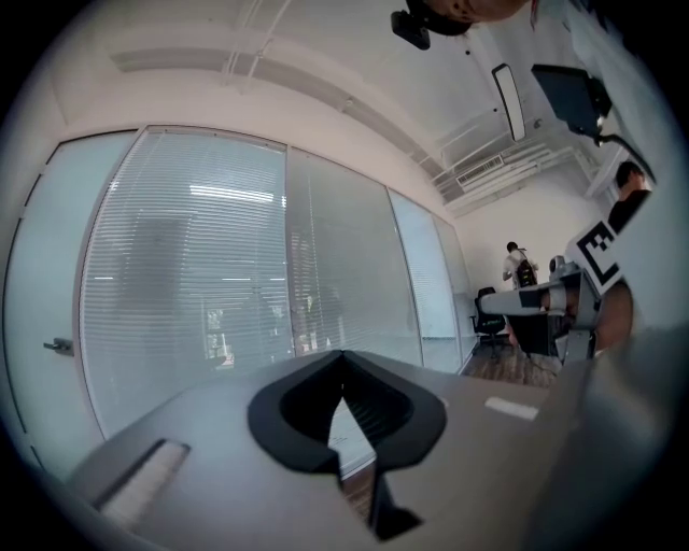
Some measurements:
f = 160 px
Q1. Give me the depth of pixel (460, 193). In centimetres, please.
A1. Depth: 201.0 cm.

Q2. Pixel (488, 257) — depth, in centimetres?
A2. Close to 179.8 cm.

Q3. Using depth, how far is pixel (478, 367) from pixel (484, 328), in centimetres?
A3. 54.7 cm

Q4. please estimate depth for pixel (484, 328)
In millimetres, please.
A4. Depth: 1554 mm.

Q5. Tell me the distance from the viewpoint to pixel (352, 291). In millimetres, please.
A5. It's 818 mm away.

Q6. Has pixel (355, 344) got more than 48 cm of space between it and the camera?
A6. Yes.

